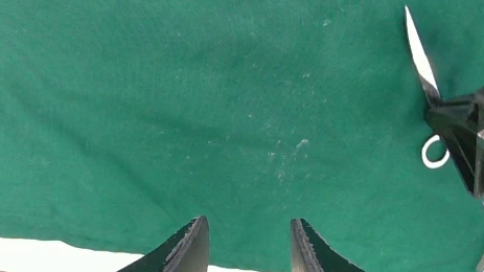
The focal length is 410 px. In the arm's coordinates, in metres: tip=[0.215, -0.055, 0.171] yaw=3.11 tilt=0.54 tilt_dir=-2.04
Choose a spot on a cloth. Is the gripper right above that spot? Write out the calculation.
Cloth: pixel (156, 75)
Going straight down, the gripper lands at: (207, 117)
Error right in the image ~ -0.032 m
Error up in the image ~ 0.029 m
Image right, in the arm's axes = (cos(yaw), sin(yaw)) = (cos(3.11), sin(3.11)) = (-1.000, 0.032)
Image up, in the arm's axes = (-sin(yaw), cos(yaw)) = (-0.032, -1.000)
Move = error right * image right + error up * image up = -0.032 * (-1.000, 0.032) + 0.029 * (-0.032, -1.000) = (0.031, -0.030) m
Goal = tip + move = (0.215, -0.055) + (0.031, -0.030) = (0.246, -0.085) m
Distance to move = sqrt(0.031**2 + (-0.030)**2) = 0.043 m
Lined up (within 0.02 m)? 0.043 >= 0.02, so no
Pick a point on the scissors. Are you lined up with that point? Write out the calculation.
Scissors: pixel (420, 62)
Going straight down, the gripper lands at: (207, 117)
Error right in the image ~ 0.159 m
Error up in the image ~ 0.033 m
Image right, in the arm's axes = (cos(yaw), sin(yaw)) = (cos(3.11), sin(3.11)) = (-1.000, 0.032)
Image up, in the arm's axes = (-sin(yaw), cos(yaw)) = (-0.032, -1.000)
Move = error right * image right + error up * image up = 0.159 * (-1.000, 0.032) + 0.033 * (-0.032, -1.000) = (-0.160, -0.028) m
Goal = tip + move = (0.215, -0.055) + (-0.160, -0.028) = (0.055, -0.083) m
Distance to move = sqrt((-0.160)**2 + (-0.028)**2) = 0.162 m
Lined up (within 0.02 m)? 0.162 >= 0.02, so no
